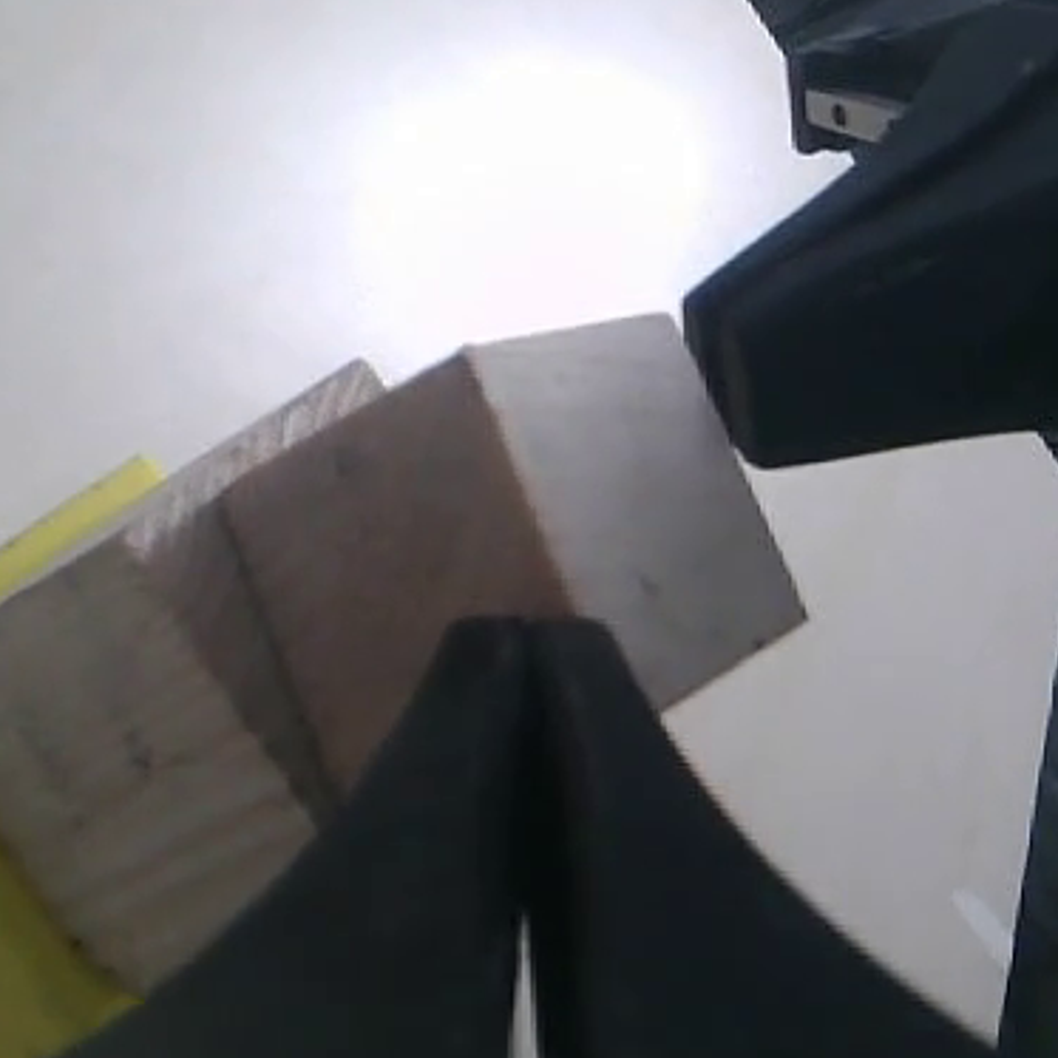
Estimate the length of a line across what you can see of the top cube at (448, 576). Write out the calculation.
Actual size ≈ 5.3 cm
Endpoints: (278, 648), (737, 457)
Size in the image = √((737 − 278)² + (648 − 457)²) = 497 px
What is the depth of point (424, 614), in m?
0.135
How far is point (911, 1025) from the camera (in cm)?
6.4
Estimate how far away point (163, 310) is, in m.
0.410
